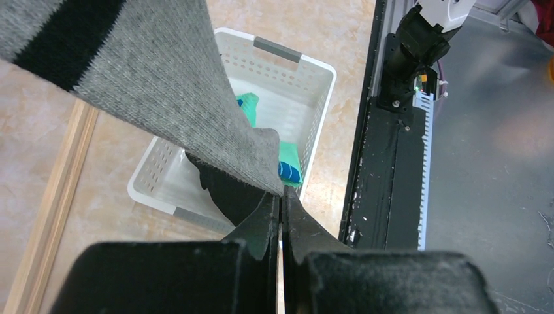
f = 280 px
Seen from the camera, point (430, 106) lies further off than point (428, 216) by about 9 centimeters.
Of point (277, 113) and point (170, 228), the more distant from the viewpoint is point (277, 113).
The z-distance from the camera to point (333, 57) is 58 centimeters.
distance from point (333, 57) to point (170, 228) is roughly 44 centimeters
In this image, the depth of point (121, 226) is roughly 39 centimeters.
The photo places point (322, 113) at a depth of 42 centimeters.
